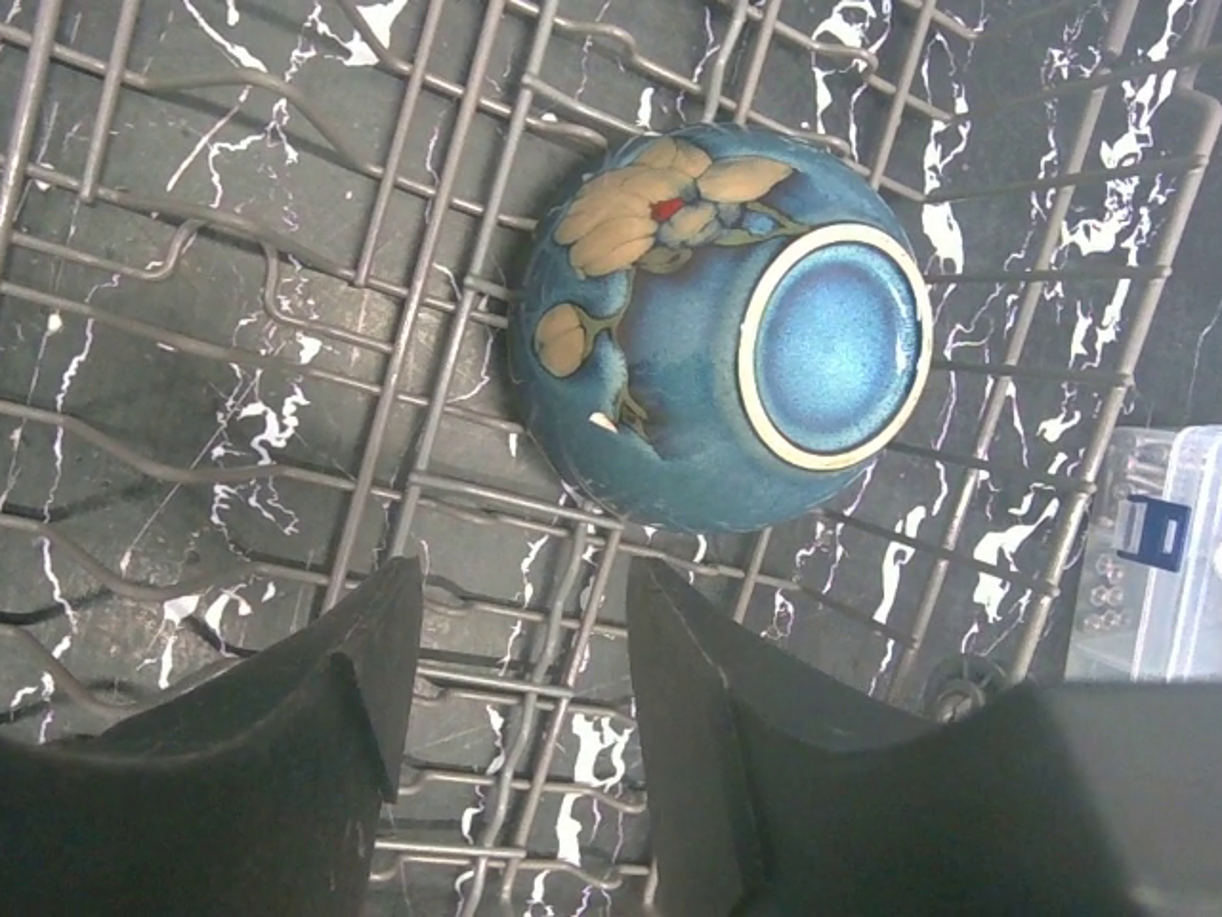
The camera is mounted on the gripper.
(1) Does the width of the blue flowered mug near x=720, y=316 exceed 5 cm? Answer in JSON.
Solution: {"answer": true}
(2) Which direction, right or left, gets the dish rack near x=130, y=228 over to the blue flowered mug near x=720, y=316? Answer in JSON.
Solution: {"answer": "right"}
